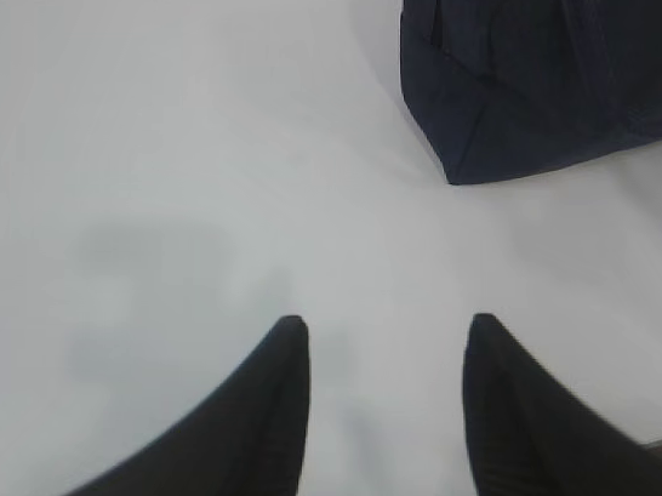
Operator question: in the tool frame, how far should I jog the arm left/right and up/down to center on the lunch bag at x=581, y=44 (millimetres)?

right: 106 mm, then up: 35 mm

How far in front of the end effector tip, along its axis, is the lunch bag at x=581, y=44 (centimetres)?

22.7 cm

